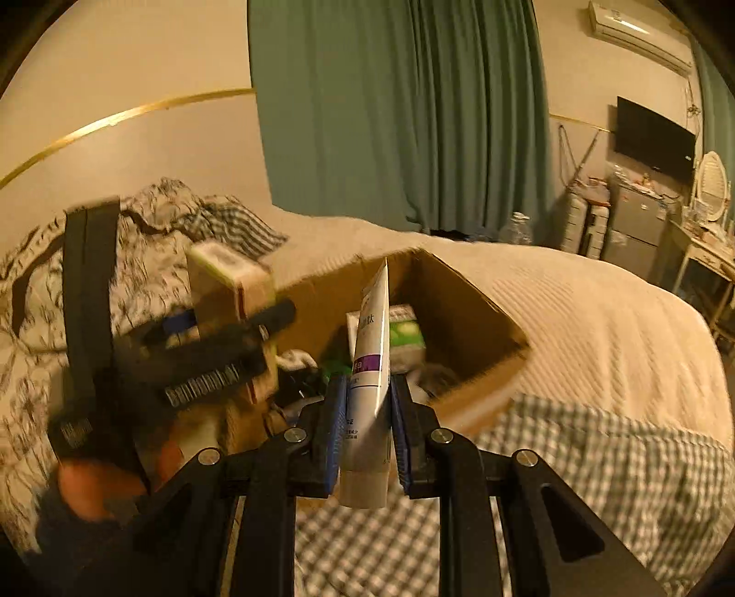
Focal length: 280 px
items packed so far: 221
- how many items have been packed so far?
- 221 items
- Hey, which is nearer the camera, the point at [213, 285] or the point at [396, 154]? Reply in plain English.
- Of the point at [213, 285] and the point at [396, 154], the lower depth value goes to the point at [213, 285].
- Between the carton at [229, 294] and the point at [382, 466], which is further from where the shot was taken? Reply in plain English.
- Seen from the camera, of the point at [382, 466] and the carton at [229, 294] the further one is the carton at [229, 294].
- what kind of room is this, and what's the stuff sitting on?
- A bedroom, on a bed
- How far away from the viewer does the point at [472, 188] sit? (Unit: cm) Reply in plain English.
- Seen from the camera, the point at [472, 188] lies at a depth of 202 cm.
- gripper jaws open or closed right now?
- Closed on a white tube
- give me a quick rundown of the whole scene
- A gripper is holding a white tube with a purple band in front of an open cardboard box on a bed. A second, dark gripper on the left has a small box, with a hand visible below it. Behind the bed are green curtains, a wall-mounted screen, an air conditioner and a small table with a mirror.
